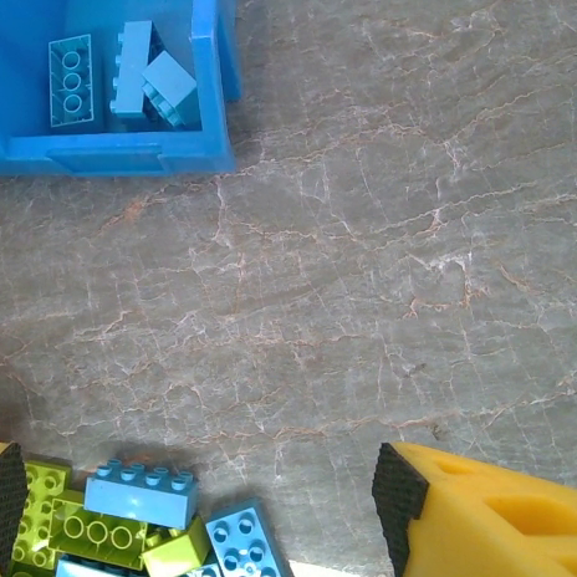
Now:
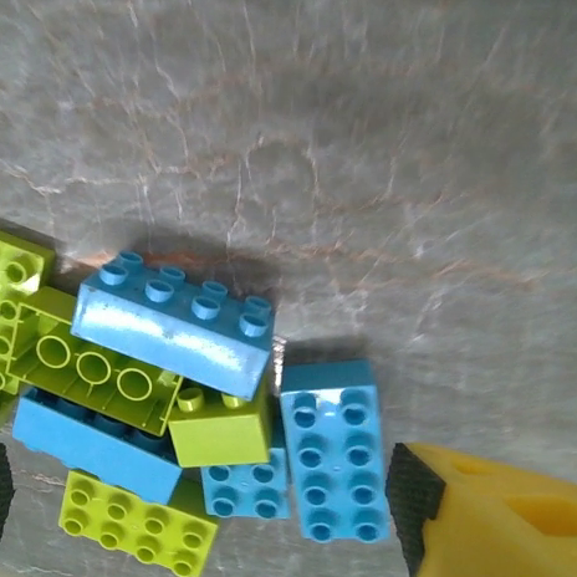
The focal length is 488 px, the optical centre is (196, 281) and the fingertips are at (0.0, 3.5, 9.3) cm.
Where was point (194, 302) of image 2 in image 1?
[146, 477]
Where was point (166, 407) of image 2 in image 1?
[141, 549]
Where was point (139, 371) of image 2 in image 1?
[123, 527]
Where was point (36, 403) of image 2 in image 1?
[68, 562]
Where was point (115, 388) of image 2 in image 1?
[111, 543]
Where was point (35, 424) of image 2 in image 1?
[67, 576]
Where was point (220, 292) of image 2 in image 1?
[163, 472]
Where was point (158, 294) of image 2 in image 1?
[127, 476]
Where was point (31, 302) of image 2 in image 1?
[59, 497]
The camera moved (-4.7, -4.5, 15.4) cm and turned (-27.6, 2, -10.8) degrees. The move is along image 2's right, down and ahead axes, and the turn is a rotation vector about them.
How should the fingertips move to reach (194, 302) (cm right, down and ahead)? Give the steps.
Match in image 1: (146, 477)
Lens distortion: small
With the camera's turn undone = (146, 477) rotated by (27.6, -2, 10.8) degrees = (120, 220)
Parallax in y = 220 − 302 = -82 px
Pixels from centre = 220 − 281 = -61 px
Depth = (focal length × move down − pixels from centre × move ahead) / parallax = (488 × (-4.5) − (-61) × 15.4) / (-82) = (-2196 − (-939.4)) / (-82) = -1256.6 / (-82) = 15.3 cm
Right of the camera = (x − centre x) × depth / focal length = (194 − 196) × 15.3 / 488 = -0.1 cm
Down from the camera = (y − centre y) × depth / focal length = (302 − 281) × 15.3 / 488 = 0.7 cm
From the fingertips = (right, down, depth) − fingertips = (-0.1, 0.7, 15.3) − (0.0, 3.5, 9.3) = (-0.1, -2.8, 6.0) cm
Between the fingers? no
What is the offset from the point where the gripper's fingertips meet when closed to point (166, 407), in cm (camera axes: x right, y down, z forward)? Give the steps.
Match in image 1: (141, 549)
Lens distortion: small
With the camera's turn undone = (141, 549) rotated by (27.6, -2, 10.8) degrees = (108, 279)
Parallax in y = 279 − 407 = -128 px
Pixels from centre = 279 − 281 = -2 px
Depth = (focal length × move down − pixels from centre × move ahead) / parallax = (488 × (-4.5) − (-2) × 15.4) / (-128) = (-2196 − (-30.8)) / (-128) = -2165.2 / (-128) = 16.9 cm
Right of the camera = (x − centre x) × depth / focal length = (166 − 196) × 16.9 / 488 = -1.0 cm
Down from the camera = (y − centre y) × depth / focal length = (407 − 281) × 16.9 / 488 = 4.4 cm
From the fingertips = (right, down, depth) − fingertips = (-1.0, 4.4, 16.9) − (0.0, 3.5, 9.3) = (-1.0, 0.9, 7.6) cm
Between the fingers? no
